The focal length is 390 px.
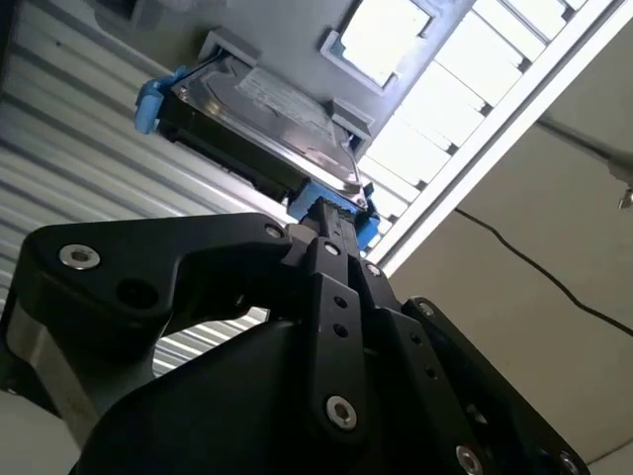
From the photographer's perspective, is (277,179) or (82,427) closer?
(82,427)

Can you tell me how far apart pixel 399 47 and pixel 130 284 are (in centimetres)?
25.5

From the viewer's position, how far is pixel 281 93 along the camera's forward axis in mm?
245

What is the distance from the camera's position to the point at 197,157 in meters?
0.329

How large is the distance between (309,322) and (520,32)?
0.297 m

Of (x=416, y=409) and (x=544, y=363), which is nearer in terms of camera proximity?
(x=416, y=409)

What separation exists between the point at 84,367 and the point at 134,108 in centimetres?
28.8

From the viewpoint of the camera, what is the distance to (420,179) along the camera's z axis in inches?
13.47

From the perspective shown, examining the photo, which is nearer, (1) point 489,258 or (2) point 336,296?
(2) point 336,296

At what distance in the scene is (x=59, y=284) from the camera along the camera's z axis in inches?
2.56

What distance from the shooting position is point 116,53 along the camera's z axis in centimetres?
28.6

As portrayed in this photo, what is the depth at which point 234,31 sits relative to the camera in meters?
0.274

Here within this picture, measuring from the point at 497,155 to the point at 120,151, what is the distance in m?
0.316

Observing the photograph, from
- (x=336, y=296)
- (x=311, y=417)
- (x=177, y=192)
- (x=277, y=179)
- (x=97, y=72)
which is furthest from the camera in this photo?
(x=177, y=192)

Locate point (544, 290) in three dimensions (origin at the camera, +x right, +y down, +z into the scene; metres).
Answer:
(0.712, 0.171, 1.205)

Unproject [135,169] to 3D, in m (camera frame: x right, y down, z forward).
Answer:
(-0.152, -0.056, 0.332)

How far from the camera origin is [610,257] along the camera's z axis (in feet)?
3.533

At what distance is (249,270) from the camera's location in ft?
0.352

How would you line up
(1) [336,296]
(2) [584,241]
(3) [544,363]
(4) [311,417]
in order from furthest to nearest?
1. (3) [544,363]
2. (2) [584,241]
3. (1) [336,296]
4. (4) [311,417]

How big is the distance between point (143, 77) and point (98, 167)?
9.0 centimetres

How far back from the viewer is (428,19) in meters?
0.262

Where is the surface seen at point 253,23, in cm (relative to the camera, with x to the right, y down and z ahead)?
(-4.3, -14.8, 27.1)
